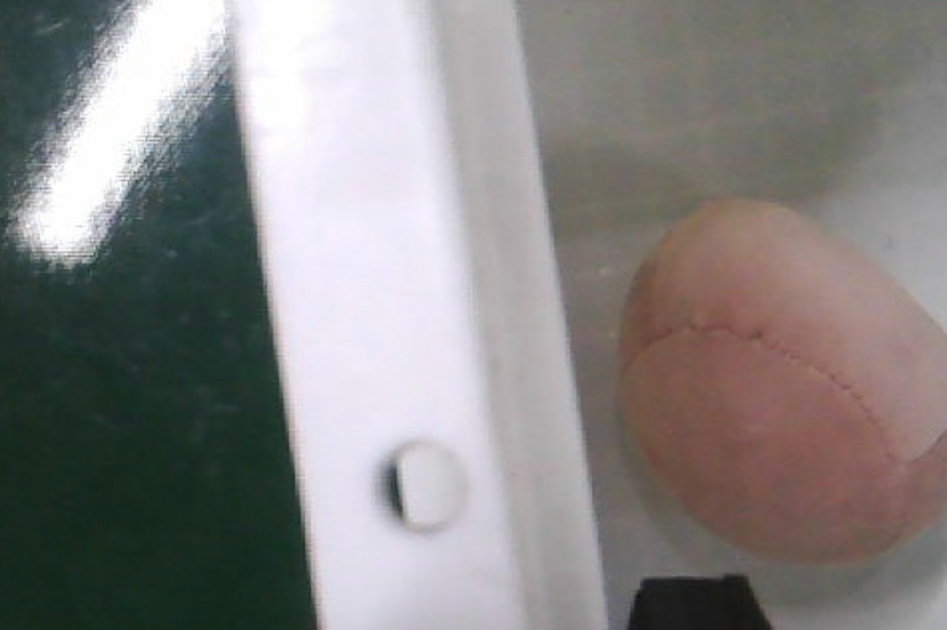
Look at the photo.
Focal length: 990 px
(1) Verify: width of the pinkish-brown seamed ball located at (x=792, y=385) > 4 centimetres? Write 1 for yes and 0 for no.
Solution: 1
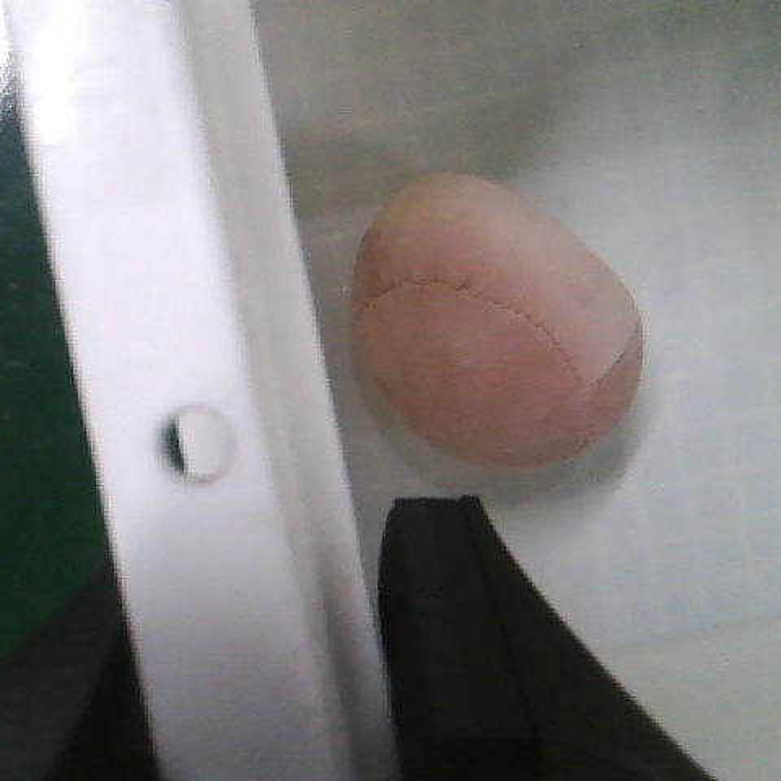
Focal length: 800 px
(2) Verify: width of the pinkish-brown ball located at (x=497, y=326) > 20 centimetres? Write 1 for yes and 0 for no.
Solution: 0
